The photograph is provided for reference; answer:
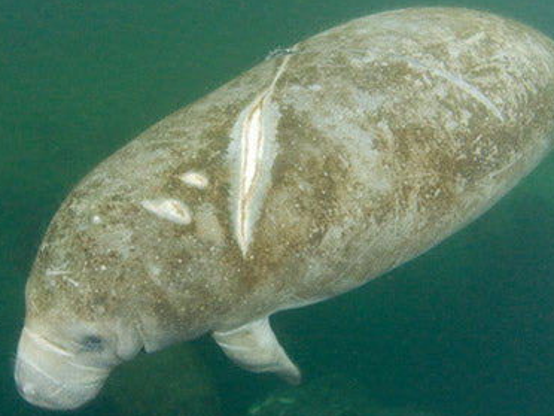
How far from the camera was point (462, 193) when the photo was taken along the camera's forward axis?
108 inches

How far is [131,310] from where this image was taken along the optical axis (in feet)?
7.48

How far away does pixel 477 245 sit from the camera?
24.7 ft

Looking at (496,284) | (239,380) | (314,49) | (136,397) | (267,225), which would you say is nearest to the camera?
(267,225)

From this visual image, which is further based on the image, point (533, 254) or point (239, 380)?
point (533, 254)

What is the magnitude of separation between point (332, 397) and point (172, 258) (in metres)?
5.01

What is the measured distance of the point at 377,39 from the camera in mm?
2882

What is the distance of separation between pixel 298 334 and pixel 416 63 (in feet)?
14.4

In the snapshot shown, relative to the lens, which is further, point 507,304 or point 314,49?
point 507,304

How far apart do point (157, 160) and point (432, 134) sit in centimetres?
147

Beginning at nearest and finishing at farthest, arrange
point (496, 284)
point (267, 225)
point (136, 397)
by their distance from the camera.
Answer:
point (267, 225) → point (136, 397) → point (496, 284)

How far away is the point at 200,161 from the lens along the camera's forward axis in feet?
7.76

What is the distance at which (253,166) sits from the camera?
7.67ft

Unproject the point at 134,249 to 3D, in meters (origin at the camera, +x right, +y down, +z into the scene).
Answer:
(-0.66, 0.20, 2.22)

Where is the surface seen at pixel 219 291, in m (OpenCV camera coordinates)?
(-0.29, 0.42, 2.35)

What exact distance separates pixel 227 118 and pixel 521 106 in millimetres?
1890

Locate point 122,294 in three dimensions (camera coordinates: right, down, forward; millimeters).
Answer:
(-733, 413, 2242)

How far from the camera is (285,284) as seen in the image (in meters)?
2.49

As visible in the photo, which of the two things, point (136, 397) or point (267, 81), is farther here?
point (136, 397)

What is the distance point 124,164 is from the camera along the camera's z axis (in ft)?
8.06

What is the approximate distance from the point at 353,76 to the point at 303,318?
4.36 m

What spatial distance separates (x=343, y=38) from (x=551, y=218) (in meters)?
7.04

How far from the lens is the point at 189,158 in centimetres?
237
